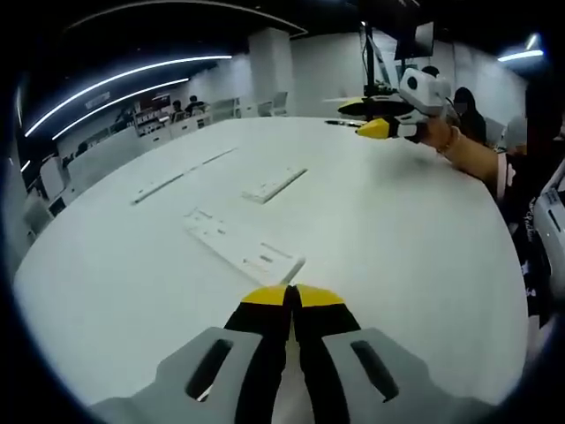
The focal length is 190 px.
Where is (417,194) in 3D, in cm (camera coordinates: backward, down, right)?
(-21.4, -1.7, 17.5)

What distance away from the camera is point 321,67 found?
3487 mm

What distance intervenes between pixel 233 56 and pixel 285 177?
562.2 centimetres

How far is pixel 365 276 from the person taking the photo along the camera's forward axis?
0.425ft

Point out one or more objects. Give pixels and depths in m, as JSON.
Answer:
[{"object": "flat white socket holder", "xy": [242, 248], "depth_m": 0.165}, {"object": "shorter white cover strip", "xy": [274, 185], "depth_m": 0.254}, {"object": "long thin rail", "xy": [177, 177], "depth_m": 0.346}]

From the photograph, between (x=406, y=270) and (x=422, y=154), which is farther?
(x=422, y=154)

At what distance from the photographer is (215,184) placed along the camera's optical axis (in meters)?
0.287

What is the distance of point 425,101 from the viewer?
0.687ft

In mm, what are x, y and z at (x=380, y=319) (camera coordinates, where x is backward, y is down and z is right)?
(-98, 76, 61)

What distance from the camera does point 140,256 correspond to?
6.18 inches

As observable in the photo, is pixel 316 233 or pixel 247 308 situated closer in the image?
pixel 247 308

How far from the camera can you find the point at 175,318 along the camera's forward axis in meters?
0.102

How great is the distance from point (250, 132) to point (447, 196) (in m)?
0.607

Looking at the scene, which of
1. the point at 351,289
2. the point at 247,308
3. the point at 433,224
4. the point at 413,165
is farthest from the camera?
the point at 413,165

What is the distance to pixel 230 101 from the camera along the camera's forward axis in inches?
119.65

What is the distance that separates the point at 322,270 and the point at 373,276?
42mm

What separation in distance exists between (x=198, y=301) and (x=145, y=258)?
10.1 centimetres

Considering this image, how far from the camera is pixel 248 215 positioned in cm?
20.8
